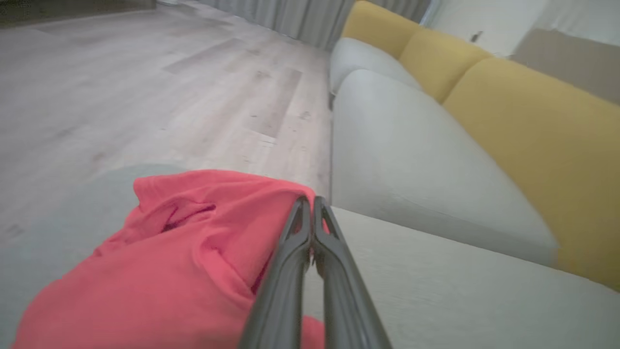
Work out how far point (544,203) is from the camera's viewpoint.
Along the camera's viewing axis, point (544,203) is 69.8 centimeters out.

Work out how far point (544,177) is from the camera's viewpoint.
Along the camera's viewing axis, point (544,177) is 72.4 centimeters out.

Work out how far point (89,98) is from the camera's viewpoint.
Along the camera's viewing axis, point (89,98) is 91.2 centimeters out.

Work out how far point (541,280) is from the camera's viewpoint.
Along the camera's viewing axis, point (541,280) is 39.1 centimeters out.

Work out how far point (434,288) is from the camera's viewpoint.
Along the camera's viewing axis, point (434,288) is 29.6 centimeters out.

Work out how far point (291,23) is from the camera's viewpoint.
Along the camera's viewing axis, point (291,23) is 291.1 centimeters out.

